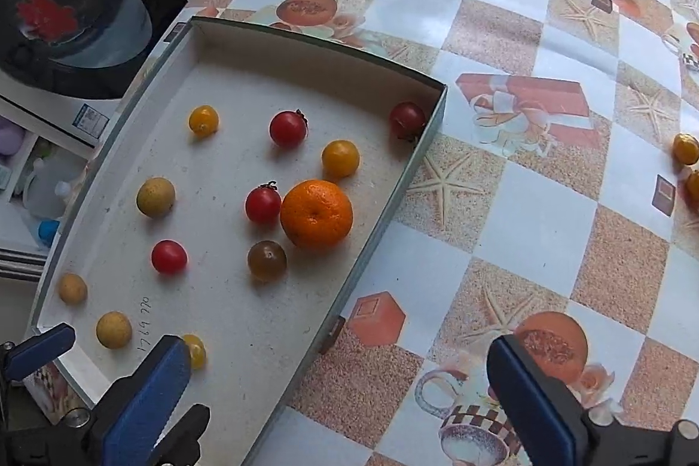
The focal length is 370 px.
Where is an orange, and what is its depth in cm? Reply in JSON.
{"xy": [316, 214], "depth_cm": 18.3}
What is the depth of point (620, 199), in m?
0.185
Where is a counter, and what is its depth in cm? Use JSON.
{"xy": [515, 199], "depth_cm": 20.1}
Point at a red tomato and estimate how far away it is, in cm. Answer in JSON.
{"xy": [263, 206], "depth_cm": 21.0}
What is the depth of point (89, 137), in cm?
83.1
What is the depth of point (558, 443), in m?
0.064
